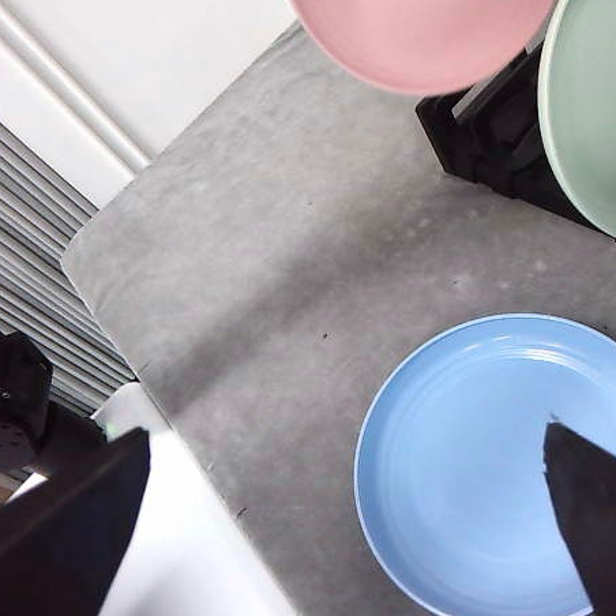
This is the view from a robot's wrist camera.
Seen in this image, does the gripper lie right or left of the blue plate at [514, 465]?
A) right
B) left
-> B
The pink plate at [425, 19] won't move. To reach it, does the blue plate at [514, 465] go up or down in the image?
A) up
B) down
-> A
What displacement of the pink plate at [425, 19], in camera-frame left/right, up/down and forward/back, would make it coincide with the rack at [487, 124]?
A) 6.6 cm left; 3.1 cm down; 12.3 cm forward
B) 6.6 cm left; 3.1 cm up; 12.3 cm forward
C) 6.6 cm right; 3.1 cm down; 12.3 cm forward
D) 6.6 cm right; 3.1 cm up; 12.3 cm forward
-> C
